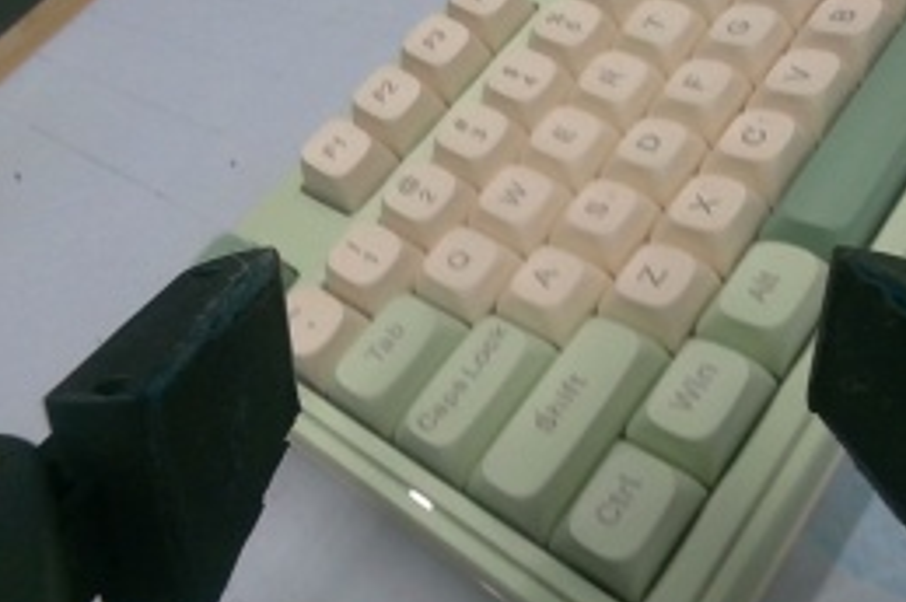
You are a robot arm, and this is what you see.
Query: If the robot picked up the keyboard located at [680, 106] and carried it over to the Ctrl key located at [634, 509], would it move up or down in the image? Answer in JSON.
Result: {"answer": "down"}
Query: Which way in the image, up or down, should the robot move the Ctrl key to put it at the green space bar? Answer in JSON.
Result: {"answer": "up"}
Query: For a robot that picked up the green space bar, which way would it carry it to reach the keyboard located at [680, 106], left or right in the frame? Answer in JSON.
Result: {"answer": "left"}
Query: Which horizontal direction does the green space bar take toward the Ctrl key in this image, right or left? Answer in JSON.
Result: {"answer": "left"}
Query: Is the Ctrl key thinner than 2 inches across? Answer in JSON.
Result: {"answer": true}
